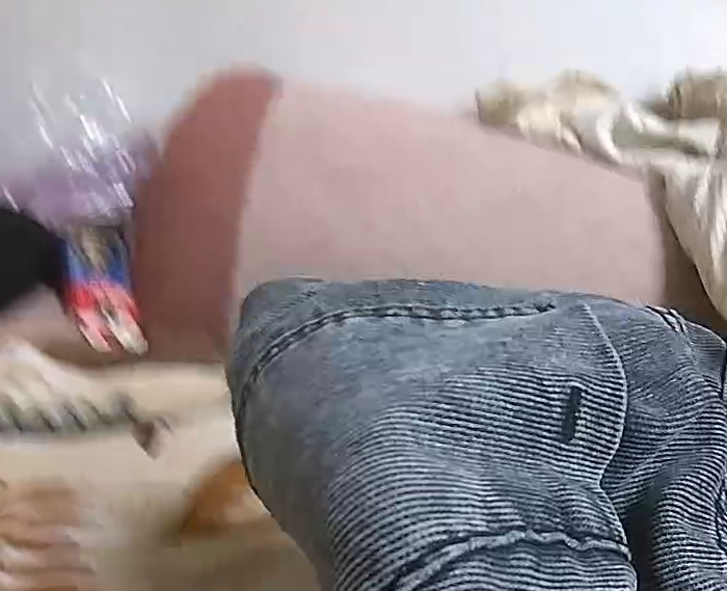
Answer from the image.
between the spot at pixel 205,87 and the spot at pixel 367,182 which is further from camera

The spot at pixel 205,87.

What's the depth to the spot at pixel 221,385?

Approx. 17.9 inches.

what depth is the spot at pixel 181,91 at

Approx. 28.9 inches.

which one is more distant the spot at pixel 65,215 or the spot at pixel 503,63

The spot at pixel 503,63.

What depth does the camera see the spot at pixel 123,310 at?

Approx. 21.0 inches.

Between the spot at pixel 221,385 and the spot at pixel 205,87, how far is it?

Approx. 13.8 inches.

